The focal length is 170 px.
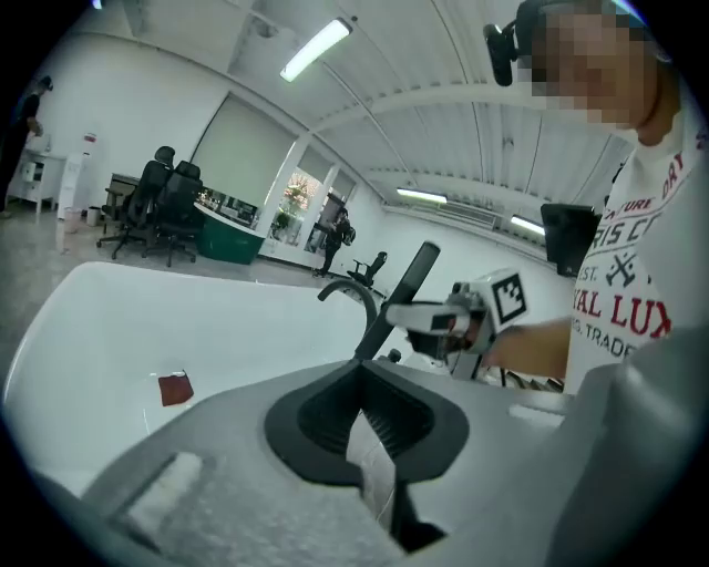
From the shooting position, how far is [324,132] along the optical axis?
103.08 inches

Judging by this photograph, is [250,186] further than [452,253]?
No

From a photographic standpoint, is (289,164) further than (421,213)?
No

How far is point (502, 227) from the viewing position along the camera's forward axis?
9.874 ft

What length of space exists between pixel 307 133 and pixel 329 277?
323.6cm

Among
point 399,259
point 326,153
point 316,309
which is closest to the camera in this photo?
point 316,309

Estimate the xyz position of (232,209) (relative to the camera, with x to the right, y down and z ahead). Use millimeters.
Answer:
(-2290, -1294, 2531)

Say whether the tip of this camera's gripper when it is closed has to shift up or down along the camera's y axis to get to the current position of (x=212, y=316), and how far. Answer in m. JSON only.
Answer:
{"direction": "down", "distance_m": 0.103}

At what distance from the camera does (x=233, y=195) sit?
2.40 meters

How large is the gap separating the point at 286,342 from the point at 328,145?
149.80 inches

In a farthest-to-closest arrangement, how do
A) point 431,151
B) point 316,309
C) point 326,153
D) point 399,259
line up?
point 399,259, point 326,153, point 431,151, point 316,309

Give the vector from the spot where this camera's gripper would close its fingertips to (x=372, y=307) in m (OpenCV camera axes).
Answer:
(0.027, 0.005, 0.241)

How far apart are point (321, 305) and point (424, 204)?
13.110 ft

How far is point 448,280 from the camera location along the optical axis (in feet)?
12.06

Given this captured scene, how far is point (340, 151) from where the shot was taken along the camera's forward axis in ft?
10.07

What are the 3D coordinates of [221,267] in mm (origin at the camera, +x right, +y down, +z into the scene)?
(-1858, -171, 1925)

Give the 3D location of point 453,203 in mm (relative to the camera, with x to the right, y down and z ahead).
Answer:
(1970, -1559, 2936)

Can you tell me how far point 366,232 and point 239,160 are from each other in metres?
3.52

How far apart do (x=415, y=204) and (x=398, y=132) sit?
2.28 meters

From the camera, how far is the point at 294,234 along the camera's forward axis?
3.49m

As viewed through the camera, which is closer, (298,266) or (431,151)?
(431,151)

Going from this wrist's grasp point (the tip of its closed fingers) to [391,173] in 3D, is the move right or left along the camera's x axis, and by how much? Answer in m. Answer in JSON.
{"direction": "right", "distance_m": 0.757}

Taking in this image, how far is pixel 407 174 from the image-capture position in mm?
2996

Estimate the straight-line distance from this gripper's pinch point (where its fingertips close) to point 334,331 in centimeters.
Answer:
101.8

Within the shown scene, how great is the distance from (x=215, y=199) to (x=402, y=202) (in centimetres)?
438.5

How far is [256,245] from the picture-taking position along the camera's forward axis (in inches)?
95.81

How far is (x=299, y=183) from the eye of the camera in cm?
308.6
